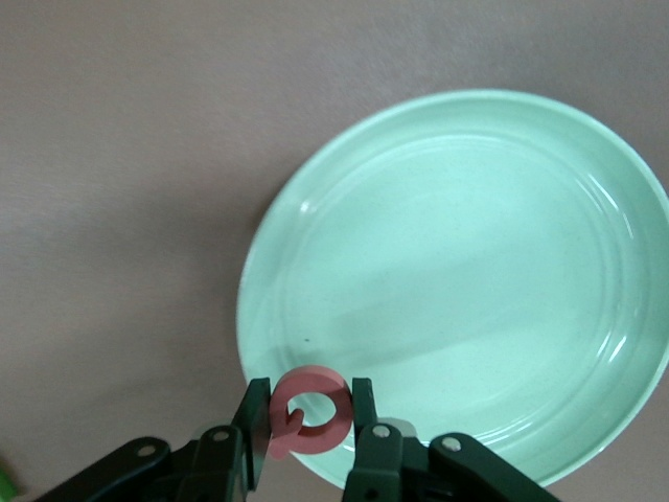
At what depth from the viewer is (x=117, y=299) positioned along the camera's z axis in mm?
193

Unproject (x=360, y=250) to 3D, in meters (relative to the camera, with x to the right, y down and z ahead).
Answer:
(0.011, -0.001, 0.190)

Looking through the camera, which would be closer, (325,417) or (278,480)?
(325,417)

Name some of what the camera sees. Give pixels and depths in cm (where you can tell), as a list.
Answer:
- mint plate (469,260): 19.3 cm
- red letter (307,411)

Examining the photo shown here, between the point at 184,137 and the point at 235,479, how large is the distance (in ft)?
0.46

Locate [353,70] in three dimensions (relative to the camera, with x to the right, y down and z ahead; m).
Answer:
(0.007, -0.078, 0.173)

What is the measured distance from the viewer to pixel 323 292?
0.637 feet

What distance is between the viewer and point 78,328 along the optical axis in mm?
196

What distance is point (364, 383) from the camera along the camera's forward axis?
0.493ft

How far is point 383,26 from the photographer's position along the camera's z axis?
0.556 feet

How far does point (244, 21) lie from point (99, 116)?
0.243 ft

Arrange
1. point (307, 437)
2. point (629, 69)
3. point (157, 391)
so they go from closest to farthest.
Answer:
point (307, 437) → point (629, 69) → point (157, 391)

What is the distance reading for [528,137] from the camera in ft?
0.57

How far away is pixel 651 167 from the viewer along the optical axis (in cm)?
18.9

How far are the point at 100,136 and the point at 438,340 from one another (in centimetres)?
18.3

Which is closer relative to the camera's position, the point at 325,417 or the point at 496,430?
the point at 325,417

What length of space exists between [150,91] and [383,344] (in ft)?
0.52

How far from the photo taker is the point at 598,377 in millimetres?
202
